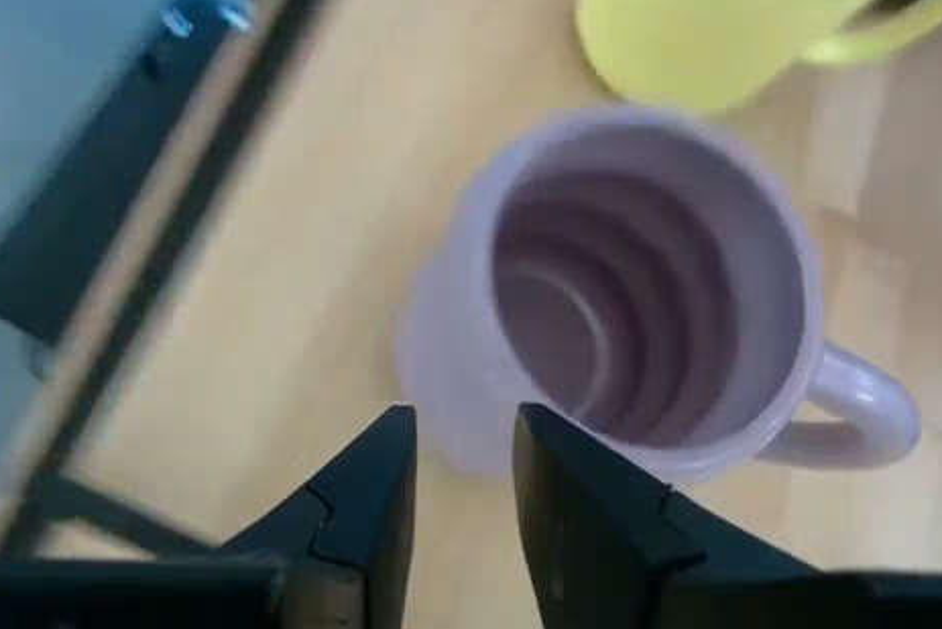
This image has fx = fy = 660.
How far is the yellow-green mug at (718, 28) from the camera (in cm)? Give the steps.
Real span ≈ 12.4 cm
Opposite edges: (578, 28), (932, 28)
Apparent span = 932 - 578 = 354 px
Depth = focal length × real span / apparent span = 660 × 12.4 / 354 = 23.1 cm
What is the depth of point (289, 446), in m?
0.228
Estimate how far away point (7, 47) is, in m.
1.233
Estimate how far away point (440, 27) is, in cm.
26.7
